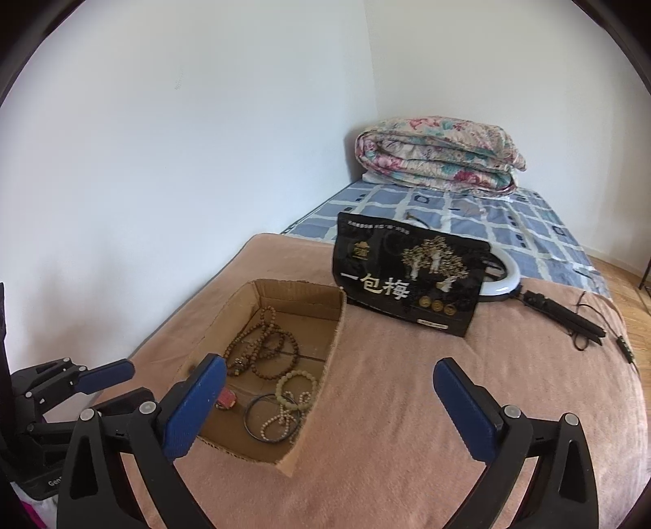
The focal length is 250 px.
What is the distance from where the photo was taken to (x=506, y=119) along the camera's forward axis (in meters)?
0.898

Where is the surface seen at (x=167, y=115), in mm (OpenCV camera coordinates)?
(-298, -312, 319)

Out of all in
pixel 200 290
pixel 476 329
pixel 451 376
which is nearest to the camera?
pixel 451 376

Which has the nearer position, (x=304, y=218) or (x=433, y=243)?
(x=433, y=243)

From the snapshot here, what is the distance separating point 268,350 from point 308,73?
851 mm

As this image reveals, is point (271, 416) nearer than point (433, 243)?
Yes

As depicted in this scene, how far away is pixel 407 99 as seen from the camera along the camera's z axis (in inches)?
43.29

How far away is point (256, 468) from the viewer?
217 mm

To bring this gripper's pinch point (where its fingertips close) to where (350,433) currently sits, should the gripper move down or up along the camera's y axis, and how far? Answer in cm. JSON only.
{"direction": "down", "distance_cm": 13.6}

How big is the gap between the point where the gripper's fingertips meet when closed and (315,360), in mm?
218

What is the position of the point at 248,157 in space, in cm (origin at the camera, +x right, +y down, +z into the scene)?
(-19.4, -30.9, 54.7)

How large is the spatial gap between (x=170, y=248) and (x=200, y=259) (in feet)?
0.282

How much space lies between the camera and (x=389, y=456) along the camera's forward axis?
0.719ft

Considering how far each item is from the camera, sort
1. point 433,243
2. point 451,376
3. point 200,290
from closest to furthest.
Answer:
point 451,376 → point 433,243 → point 200,290

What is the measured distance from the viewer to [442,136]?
780 millimetres

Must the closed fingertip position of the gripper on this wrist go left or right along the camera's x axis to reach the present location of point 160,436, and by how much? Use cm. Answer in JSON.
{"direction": "left", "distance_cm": 5.3}

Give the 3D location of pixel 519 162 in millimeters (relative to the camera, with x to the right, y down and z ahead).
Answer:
(769, -478, 693)

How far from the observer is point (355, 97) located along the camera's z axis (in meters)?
0.957

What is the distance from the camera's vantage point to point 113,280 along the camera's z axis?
32.2cm

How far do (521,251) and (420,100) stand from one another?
1.086m

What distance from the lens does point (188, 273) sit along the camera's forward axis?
18.76 inches

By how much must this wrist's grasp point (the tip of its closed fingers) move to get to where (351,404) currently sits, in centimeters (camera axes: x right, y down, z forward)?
(2.9, 11.2, 15.1)

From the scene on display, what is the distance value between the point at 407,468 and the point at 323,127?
0.978 m

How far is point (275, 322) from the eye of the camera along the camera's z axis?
401 millimetres

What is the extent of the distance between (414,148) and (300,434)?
3.446 ft

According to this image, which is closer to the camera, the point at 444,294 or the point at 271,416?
the point at 271,416

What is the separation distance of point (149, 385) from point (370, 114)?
1.471 m
